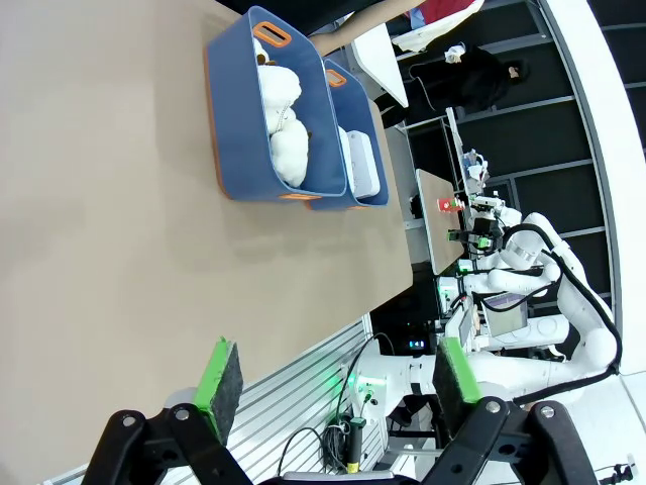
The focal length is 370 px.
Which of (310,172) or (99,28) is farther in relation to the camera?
(310,172)

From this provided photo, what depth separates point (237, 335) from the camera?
0.45m

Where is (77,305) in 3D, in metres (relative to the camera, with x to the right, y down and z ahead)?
(-0.222, 0.052, 0.278)

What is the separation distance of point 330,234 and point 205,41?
16.37 inches

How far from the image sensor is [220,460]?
7.8 centimetres

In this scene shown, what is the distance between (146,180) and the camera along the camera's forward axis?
364 millimetres

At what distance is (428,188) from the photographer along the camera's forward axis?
2.13 m

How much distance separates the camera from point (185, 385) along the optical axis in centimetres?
36.4

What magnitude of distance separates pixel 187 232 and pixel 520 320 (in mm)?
3131

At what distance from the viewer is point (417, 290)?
2.06 meters

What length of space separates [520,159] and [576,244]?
1355 mm

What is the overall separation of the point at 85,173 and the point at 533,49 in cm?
557.0

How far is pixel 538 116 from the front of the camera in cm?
410.0

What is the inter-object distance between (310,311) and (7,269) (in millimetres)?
461

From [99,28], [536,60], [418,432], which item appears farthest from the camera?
[536,60]

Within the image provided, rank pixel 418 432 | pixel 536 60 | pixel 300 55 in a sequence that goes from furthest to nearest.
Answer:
pixel 536 60
pixel 418 432
pixel 300 55

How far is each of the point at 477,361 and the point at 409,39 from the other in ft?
7.28

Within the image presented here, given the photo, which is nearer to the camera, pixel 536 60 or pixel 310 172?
pixel 310 172

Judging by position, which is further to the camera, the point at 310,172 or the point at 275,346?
the point at 310,172

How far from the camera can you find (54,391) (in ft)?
0.79

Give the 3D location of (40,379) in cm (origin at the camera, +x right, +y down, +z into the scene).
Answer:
(-24.0, 11.2, 23.1)

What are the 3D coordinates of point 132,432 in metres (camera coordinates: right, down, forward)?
(-0.053, 0.051, 0.083)

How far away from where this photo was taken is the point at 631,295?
3265 mm
